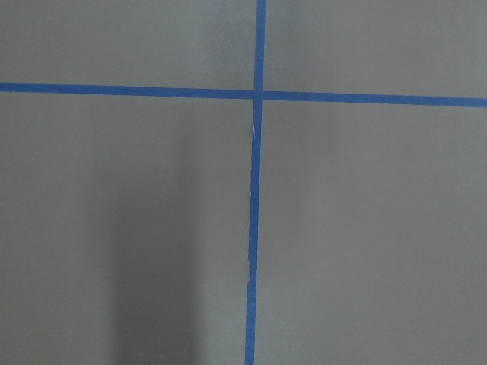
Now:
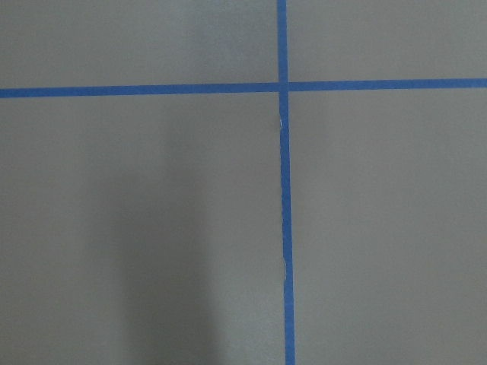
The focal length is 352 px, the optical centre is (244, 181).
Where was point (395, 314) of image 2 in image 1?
[354, 321]
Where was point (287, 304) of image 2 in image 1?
[249, 306]
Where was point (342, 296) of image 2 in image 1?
[304, 300]
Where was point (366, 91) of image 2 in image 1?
[337, 104]
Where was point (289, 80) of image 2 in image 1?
[264, 89]
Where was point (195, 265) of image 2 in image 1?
[162, 263]
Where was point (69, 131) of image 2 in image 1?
[49, 125]
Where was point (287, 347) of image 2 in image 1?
[247, 347]
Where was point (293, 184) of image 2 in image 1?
[262, 189]
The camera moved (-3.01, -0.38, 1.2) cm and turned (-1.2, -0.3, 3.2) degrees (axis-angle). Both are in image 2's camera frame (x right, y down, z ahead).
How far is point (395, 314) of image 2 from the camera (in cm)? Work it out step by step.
Same point in image 1: (354, 321)
Lens distortion: small
Without the rotation = (354, 321) rotated by (1.2, 0.3, -3.2) degrees = (363, 306)
Parallax in x = 363 - 395 = -32 px
Pixels from centre = 363 - 244 = 119 px
Depth = (focal length * move right - pixels from centre * move ahead) / parallax = (352 * (-3.01) - 119 * 1.2) / (-32) = (-1059.52 - 142.8) / (-32) = -1202.32 / (-32) = 37.6 cm
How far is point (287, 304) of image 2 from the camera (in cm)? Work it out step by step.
Same point in image 1: (249, 306)
Lens distortion: small
Without the rotation = (249, 306) rotated by (1.2, 0.3, -3.2) degrees = (258, 297)
Parallax in x = 258 - 287 = -29 px
Pixels from centre = 258 - 244 = 14 px
Depth = (focal length * move right - pixels from centre * move ahead) / parallax = (352 * (-3.01) - 14 * 1.2) / (-29) = (-1059.52 - 16.8) / (-29) = -1076.32 / (-29) = 37.1 cm
